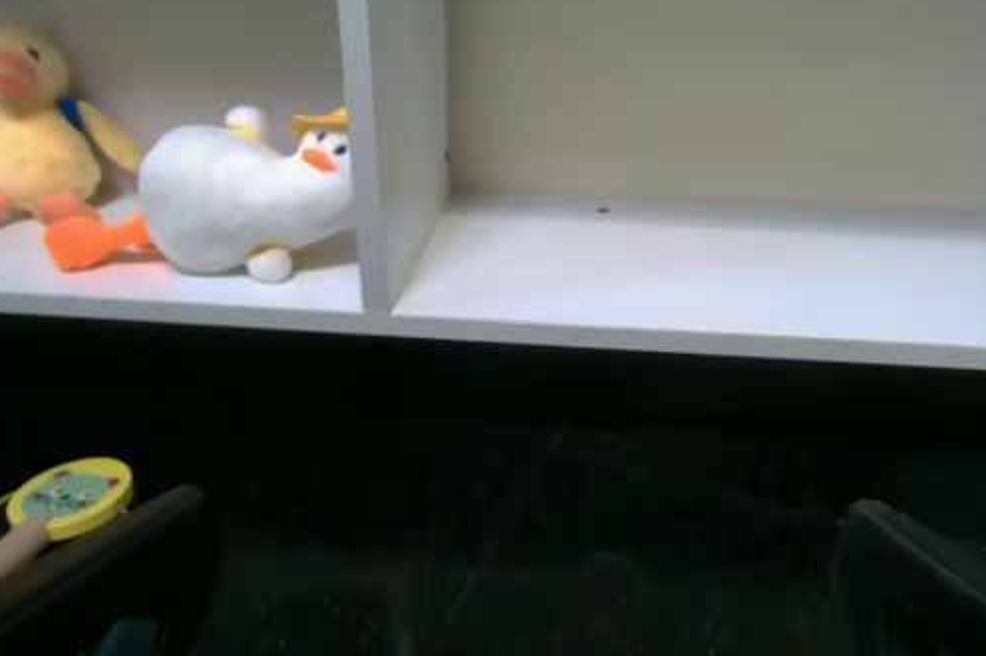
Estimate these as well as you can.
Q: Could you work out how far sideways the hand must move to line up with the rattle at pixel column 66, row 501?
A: 21.5 cm left
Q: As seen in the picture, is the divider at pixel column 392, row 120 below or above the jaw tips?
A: Above
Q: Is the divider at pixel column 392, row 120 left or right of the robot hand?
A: Left
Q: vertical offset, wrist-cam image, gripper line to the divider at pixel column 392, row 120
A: 0.7 cm up
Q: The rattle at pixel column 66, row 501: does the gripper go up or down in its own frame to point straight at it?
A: Down
